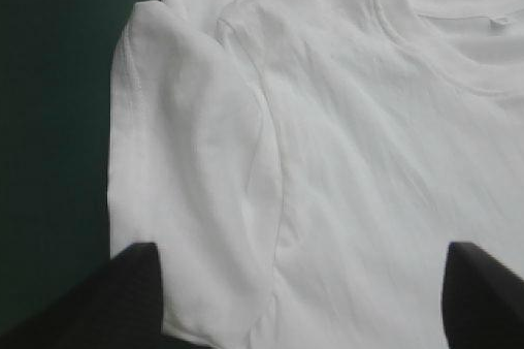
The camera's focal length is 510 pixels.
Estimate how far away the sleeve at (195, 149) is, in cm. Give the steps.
Actual size ~ 16.3 cm
Endpoints: (190, 341), (199, 33)
Size in pixels = sqrt((199 - 190)**2 + (341 - 33)**2) = 308 px
Distance = focal length * actual size / size in pixels = 510 * 16.3 / 308 = 27.0 cm
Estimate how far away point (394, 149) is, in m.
0.308
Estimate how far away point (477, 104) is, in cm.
33.0
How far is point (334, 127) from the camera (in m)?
0.305
